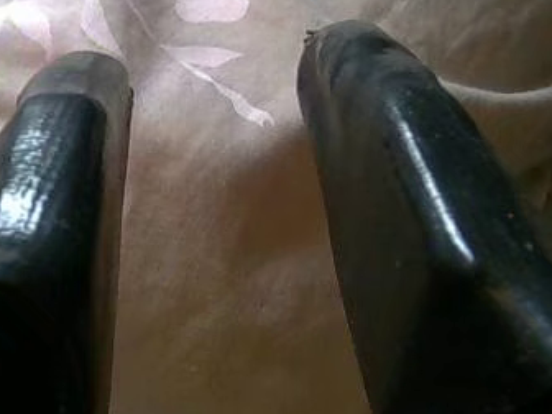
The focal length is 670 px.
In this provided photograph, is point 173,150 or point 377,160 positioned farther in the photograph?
point 173,150

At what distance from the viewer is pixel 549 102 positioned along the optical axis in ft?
0.660

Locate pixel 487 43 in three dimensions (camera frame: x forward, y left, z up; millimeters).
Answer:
(195, -61, 48)

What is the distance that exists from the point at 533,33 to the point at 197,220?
127mm

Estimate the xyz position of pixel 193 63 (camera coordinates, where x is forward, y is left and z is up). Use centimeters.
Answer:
(16.4, 2.1, 3.7)

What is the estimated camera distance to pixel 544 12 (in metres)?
0.211

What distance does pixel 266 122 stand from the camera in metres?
0.154

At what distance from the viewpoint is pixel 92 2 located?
17.8 centimetres

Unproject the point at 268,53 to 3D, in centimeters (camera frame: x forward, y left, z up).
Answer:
(16.7, 0.2, 3.9)

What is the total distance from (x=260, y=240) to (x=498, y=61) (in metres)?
0.096

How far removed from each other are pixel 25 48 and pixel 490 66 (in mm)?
133

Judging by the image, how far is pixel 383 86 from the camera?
77mm

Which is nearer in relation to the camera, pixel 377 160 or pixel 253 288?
pixel 377 160

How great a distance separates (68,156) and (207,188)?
0.273 feet

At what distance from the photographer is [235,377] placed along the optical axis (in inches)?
5.97

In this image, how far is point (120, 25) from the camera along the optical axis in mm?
172

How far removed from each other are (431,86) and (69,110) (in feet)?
0.139

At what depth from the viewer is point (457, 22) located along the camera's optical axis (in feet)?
0.626

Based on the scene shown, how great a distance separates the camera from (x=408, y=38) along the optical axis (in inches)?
7.18
